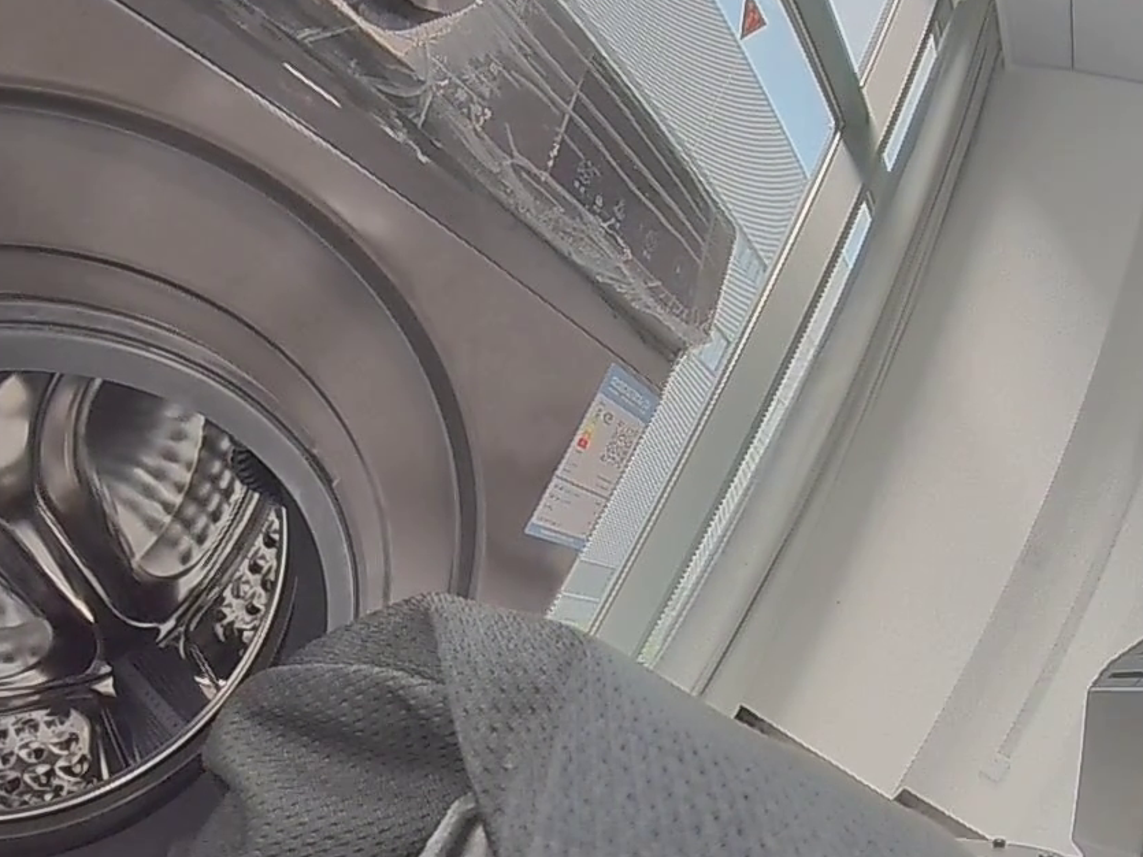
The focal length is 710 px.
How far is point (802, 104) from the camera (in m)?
1.94
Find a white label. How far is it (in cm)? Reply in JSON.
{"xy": [615, 419], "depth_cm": 42.2}
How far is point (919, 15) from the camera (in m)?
2.15
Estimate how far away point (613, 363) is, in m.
0.40
